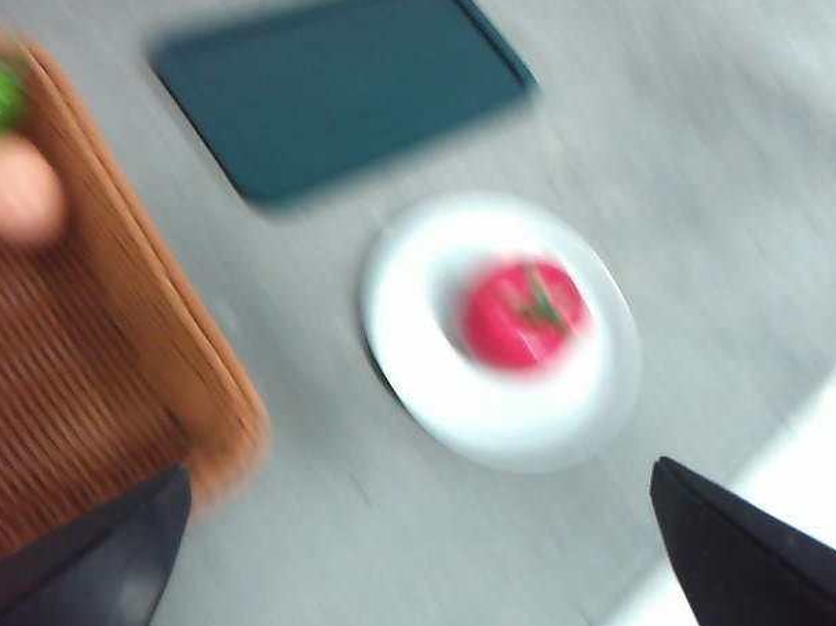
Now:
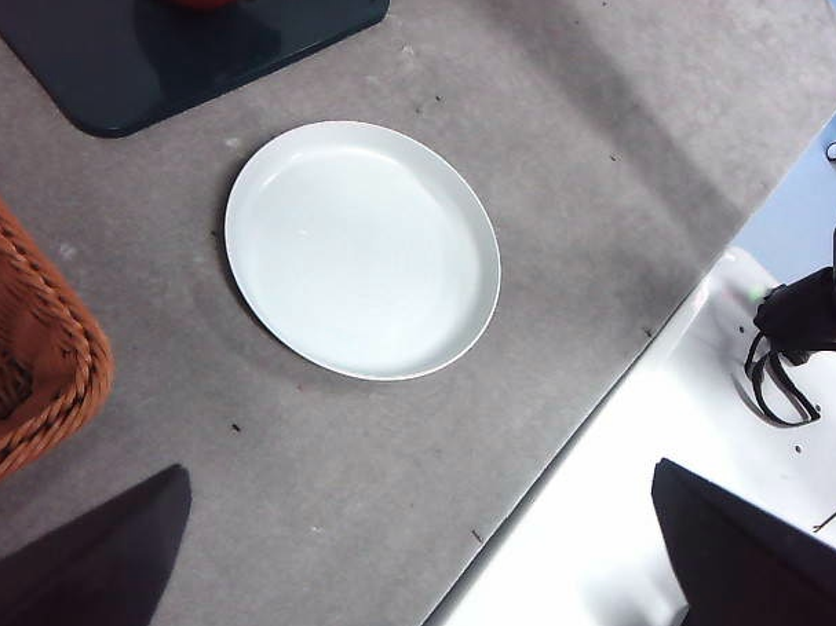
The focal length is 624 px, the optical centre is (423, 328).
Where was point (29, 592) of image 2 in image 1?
on the gripper
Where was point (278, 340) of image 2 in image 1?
[406, 411]
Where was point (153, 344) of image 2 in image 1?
[293, 406]
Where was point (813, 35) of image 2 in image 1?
out of view
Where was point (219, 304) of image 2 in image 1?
[354, 372]
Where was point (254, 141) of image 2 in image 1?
[398, 216]
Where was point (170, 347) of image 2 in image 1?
[307, 410]
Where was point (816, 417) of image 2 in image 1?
out of view
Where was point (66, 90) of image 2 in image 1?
[240, 164]
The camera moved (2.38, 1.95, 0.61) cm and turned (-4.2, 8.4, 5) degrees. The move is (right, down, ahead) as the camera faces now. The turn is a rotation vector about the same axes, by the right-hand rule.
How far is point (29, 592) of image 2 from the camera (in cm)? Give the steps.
In image 1: it moves with the camera, so can't triangulate
Depth by eye ≈ 7.9 cm
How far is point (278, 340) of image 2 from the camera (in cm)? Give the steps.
In image 1: (406, 411)
Lens distortion: small
Corrected for the turn = (406, 411) rotated by (4.2, -8.4, -5) degrees = (319, 371)
Disparity in x = 319 - 278 = 41 px
Pixels from centre = 319 - 423 = -104 px
Depth = (focal length · move right - pixels from centre · move ahead) / disparity = (624 · 2.38 - (-104) · 0.61) / 41 = (1485.12 - (-63.44)) / 41 = 1548.56 / 41 = 37.8 cm
